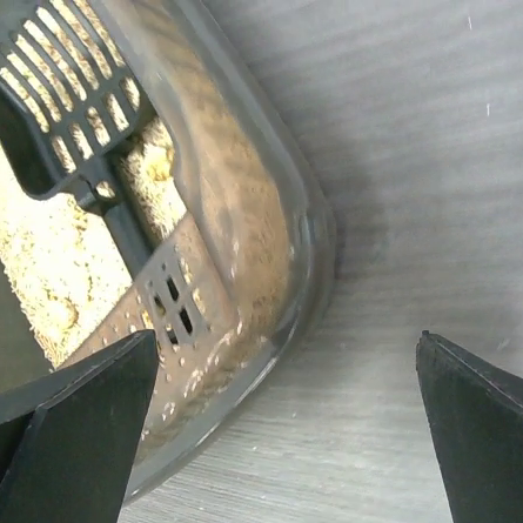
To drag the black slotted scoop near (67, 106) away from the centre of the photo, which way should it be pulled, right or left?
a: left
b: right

a

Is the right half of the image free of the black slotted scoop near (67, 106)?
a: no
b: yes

b

